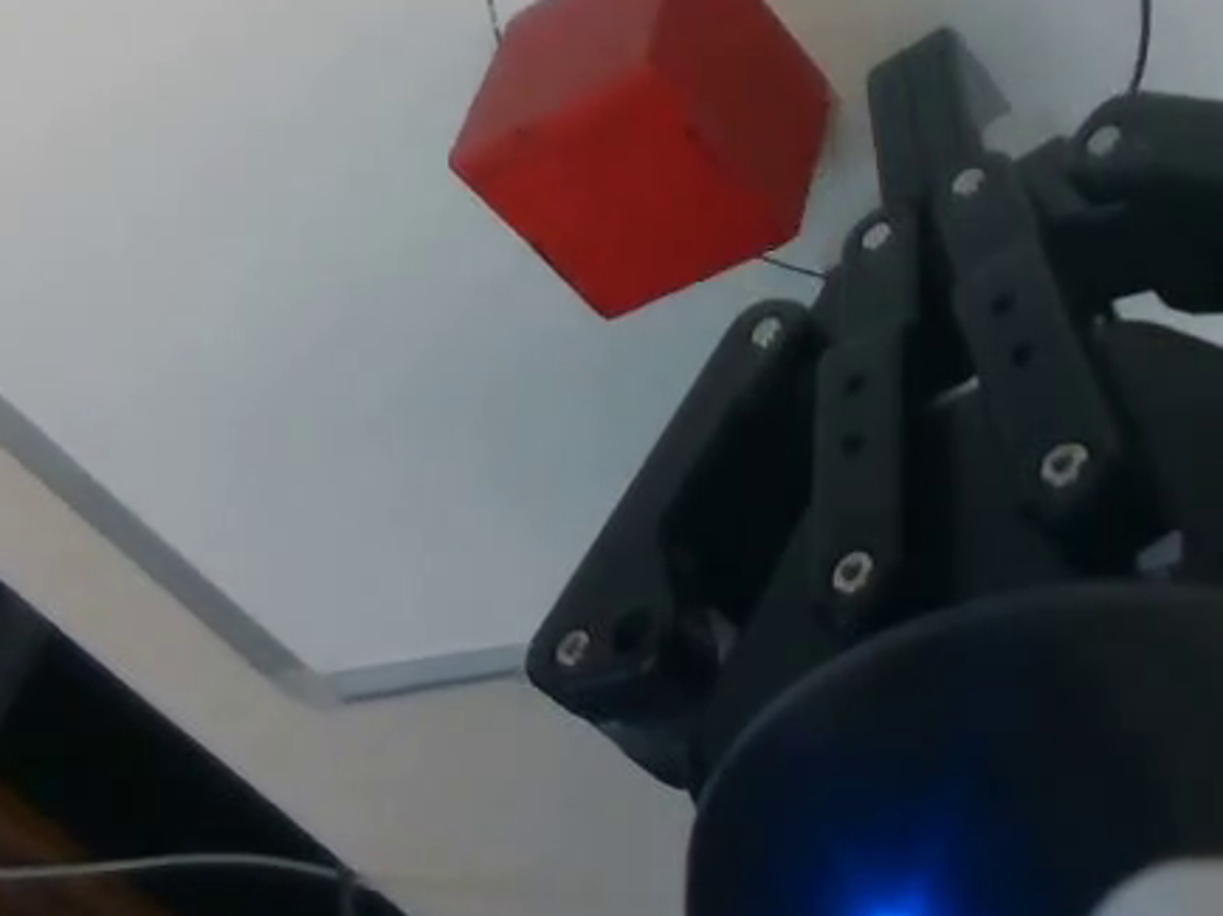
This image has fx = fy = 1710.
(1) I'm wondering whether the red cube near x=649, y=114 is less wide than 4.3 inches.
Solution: Yes
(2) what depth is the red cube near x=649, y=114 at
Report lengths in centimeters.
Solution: The depth is 30.4 centimeters.
